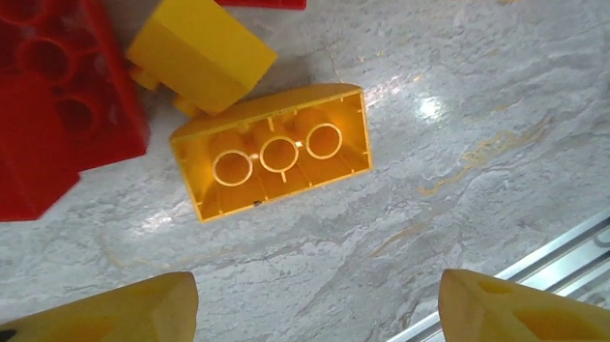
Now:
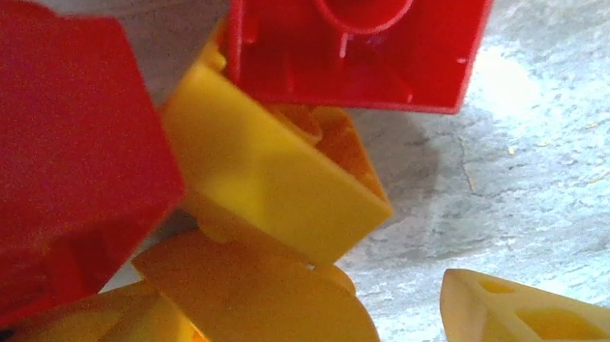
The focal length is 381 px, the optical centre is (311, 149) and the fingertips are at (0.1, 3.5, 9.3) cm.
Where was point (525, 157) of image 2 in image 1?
[371, 64]
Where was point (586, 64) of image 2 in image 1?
[389, 4]
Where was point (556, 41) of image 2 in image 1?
out of view
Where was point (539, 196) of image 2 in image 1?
[387, 91]
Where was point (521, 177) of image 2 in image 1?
[372, 78]
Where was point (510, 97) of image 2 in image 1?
[352, 25]
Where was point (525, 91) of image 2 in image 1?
[359, 21]
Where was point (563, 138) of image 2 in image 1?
[389, 50]
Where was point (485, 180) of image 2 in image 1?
[350, 80]
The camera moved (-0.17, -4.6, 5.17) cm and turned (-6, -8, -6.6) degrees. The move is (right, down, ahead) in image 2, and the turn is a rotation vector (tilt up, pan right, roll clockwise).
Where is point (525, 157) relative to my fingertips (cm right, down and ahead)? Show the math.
Same point in image 1: (371, 64)
Lens distortion: small
With the camera's turn undone = (371, 64) rotated by (6, 8, 6.6) degrees = (442, 28)
Disparity in y = 28 − 157 = -129 px
Pixels from centre = 28 − 149 = -121 px
Depth = (focal length × move down − pixels from centre × move ahead) ÷ disparity = (381 × (-4.6) − (-121) × 5.17) ÷ (-129) = (-1752.6 − (-625.57)) ÷ (-129) = -1127.03 ÷ (-129) = 8.7 cm
Right of the camera = (x − centre x) × depth ÷ focal length = (525 − 311) × 8.7 ÷ 381 = 4.9 cm
Down from the camera = (y − centre y) × depth ÷ focal length = (157 − 149) × 8.7 ÷ 381 = 0.2 cm
From the fingertips = (right, down, depth) − fingertips = (4.9, 0.2, 8.7) − (0.1, 3.5, 9.3) = (4.8, -3.3, -0.6) cm
Is that point where the fingertips would close? no
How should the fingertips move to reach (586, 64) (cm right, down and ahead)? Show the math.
Same point in image 1: (389, 4)
Lens distortion: small
With the camera's turn undone = (389, 4) rotated by (6, 8, 6.6) degrees = (472, -37)
Disparity in x = 472 − 586 = -114 px
Pixels from centre = 472 − 311 = 161 px
Depth = (focal length × move right − pixels from centre × move ahead) ÷ disparity = (381 × (-0.17) − 161 × 5.17) ÷ (-114) = (-64.77 − 832.37) ÷ (-114) = -897.14 ÷ (-114) = 7.9 cm
Right of the camera = (x − centre x) × depth ÷ focal length = (586 − 311) × 7.9 ÷ 381 = 5.7 cm
Down from the camera = (y − centre y) × depth ÷ focal length = (64 − 149) × 7.9 ÷ 381 = -1.8 cm
From the fingertips = (right, down, depth) − fingertips = (5.7, -1.8, 7.9) − (0.1, 3.5, 9.3) = (5.6, -5.3, -1.4) cm
Is that point where the fingertips would close? no
